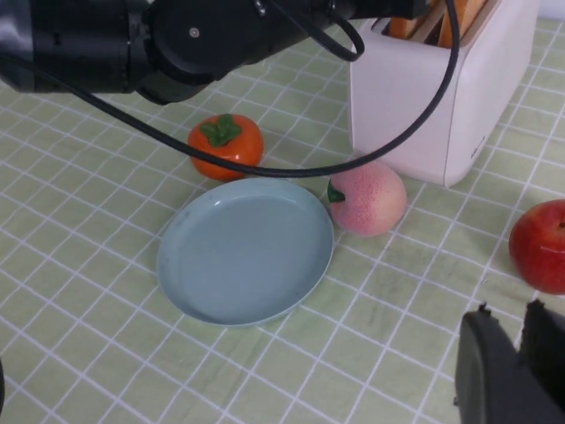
**How far would I have to move to get from the spot at pixel [359, 209] to the spot at pixel [284, 214] in a straight line?
Options: 5.9 centimetres | 10.8 centimetres**
10.8 centimetres

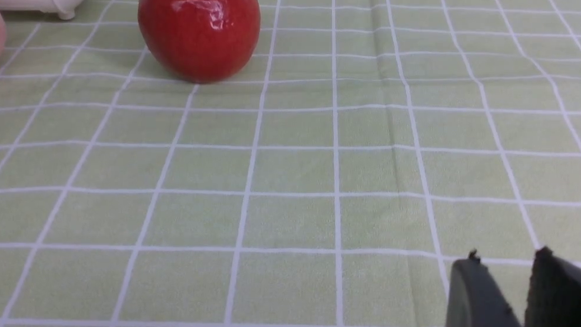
**How far would I have to move to get from the spot at pixel [564, 226] to the spot at pixel [383, 176] in a straight line?
Options: 9.2 centimetres | 88.3 centimetres | 41.5 centimetres | 19.5 centimetres**
9.2 centimetres

